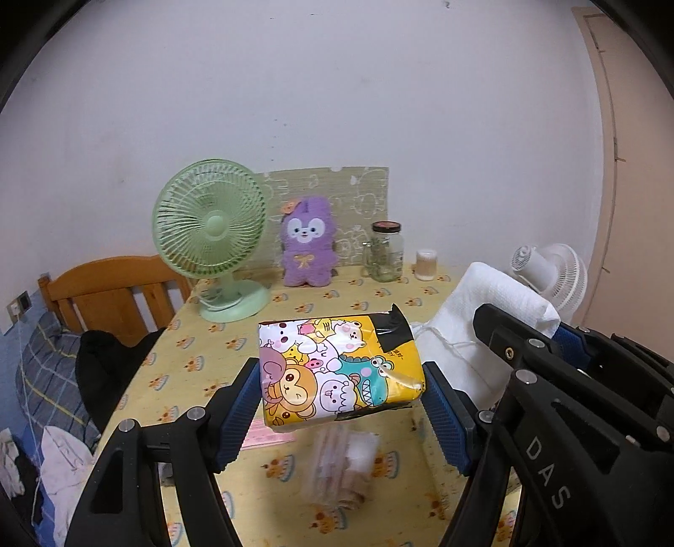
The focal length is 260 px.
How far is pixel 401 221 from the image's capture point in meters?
0.699

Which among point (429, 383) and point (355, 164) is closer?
point (429, 383)

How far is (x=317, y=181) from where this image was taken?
24.72 inches

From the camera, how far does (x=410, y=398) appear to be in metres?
0.100

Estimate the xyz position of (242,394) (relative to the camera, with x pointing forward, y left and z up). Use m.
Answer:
(0.086, 0.036, -0.037)

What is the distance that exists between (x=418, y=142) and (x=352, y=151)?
0.185 metres

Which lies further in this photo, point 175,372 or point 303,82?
point 303,82

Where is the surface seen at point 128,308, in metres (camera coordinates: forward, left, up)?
(0.692, 0.747, -0.050)

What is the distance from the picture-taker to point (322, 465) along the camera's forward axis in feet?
0.737

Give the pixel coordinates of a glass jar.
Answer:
(386, 253)

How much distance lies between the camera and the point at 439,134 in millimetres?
583

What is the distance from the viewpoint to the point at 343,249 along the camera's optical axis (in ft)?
2.368

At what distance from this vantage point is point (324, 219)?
2.010ft

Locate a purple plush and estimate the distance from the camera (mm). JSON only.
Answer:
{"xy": [308, 244], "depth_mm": 597}

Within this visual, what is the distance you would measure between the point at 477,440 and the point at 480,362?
0.065 metres

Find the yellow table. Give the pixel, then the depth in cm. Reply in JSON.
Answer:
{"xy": [337, 307], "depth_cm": 54.2}

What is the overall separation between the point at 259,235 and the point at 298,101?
383mm

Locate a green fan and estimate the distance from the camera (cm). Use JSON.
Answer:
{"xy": [211, 236], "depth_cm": 38.4}

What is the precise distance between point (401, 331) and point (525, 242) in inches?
36.76

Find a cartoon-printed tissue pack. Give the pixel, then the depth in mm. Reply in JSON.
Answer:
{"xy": [337, 375], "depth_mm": 104}

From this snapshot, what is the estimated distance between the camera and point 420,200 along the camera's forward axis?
26.48 inches

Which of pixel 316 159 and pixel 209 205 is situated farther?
pixel 316 159

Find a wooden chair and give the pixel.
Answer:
(114, 295)
